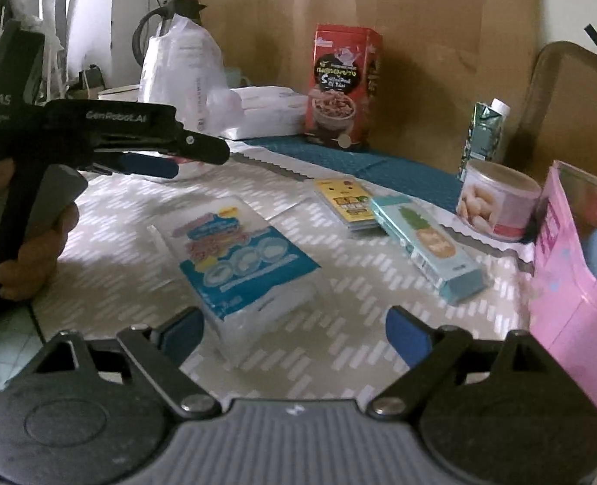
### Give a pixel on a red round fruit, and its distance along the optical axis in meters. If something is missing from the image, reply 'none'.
none

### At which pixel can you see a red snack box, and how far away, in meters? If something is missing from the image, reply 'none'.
(341, 89), 0.417 m

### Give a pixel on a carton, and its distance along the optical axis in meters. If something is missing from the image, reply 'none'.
(484, 134), 0.369 m

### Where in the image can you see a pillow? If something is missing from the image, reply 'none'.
none

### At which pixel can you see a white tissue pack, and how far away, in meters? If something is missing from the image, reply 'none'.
(267, 111), 0.448 m

